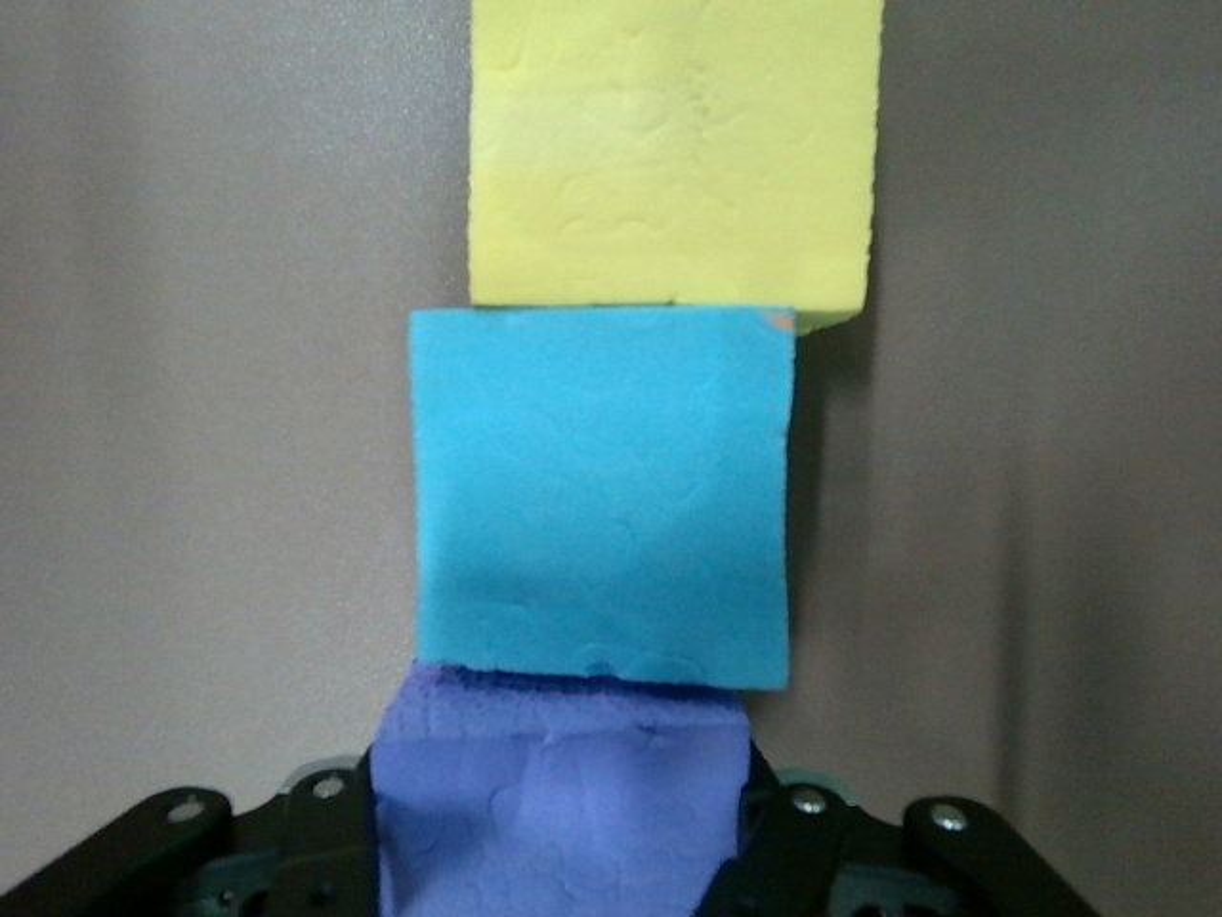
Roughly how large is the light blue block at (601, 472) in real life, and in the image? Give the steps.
Real size ~ 5.6 cm
Opposite edges: (601, 308), (601, 673)
Apparent size = 673 - 308 = 365 px
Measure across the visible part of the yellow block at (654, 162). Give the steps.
Real size ~ 6.1 cm
Opposite edges: (472, 160), (871, 165)
Apparent size = sqrt((871 - 472)**2 + (165 - 160)**2) = 399 px
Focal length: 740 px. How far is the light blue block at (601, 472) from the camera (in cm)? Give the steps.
Distance from the camera = focal length * real size / apparent size = 740 * 5.6 / 365 = 11.4 cm
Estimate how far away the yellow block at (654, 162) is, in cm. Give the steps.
Distance from the camera = focal length * real size / apparent size = 740 * 6.1 / 399 = 11.3 cm
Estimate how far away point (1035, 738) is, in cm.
18.2
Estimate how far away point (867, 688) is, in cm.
18.2
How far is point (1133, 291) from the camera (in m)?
0.168
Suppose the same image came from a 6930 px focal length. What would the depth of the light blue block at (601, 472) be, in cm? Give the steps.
Distance from the camera = focal length * real size / apparent size = 6930 * 5.6 / 365 = 106.3 cm
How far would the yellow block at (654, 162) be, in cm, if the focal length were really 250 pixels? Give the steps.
Distance from the camera = focal length * real size / apparent size = 250 * 6.1 / 399 = 3.8 cm
